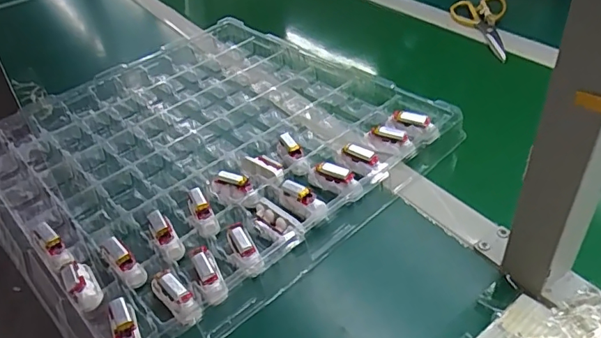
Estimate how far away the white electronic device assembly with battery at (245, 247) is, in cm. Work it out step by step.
Endpoints: (229, 226), (256, 276)
Actual size ≈ 5.3 cm
Size in the image = sqrt((256 - 229)^2 + (276 - 226)^2) = 57 px
Focal length ≈ 490 px
Depth = focal length * actual size / size in the image = 490 * 5.3 / 57 = 45.6 cm
